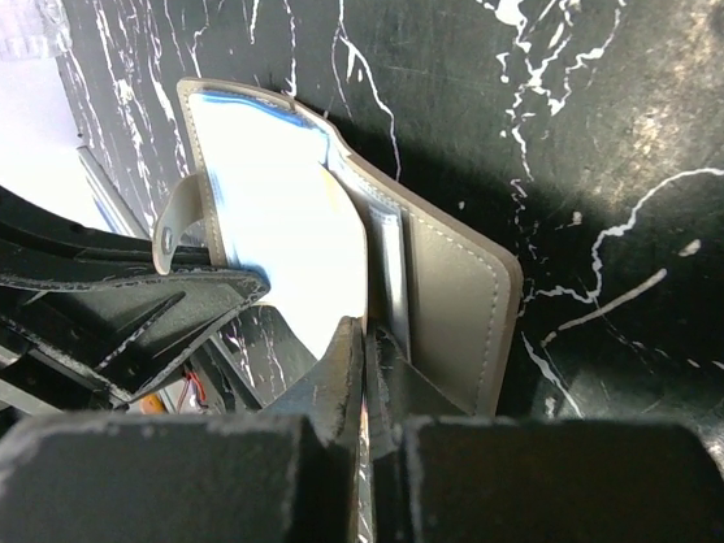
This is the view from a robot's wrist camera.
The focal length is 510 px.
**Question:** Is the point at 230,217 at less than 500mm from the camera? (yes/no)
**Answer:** Yes

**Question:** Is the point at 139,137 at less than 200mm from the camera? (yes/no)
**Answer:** No

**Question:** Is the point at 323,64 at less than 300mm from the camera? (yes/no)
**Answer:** Yes

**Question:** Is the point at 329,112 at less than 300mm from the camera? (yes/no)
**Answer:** Yes

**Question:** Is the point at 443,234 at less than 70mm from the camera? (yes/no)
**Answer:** No

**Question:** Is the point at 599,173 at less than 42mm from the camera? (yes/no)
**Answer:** No

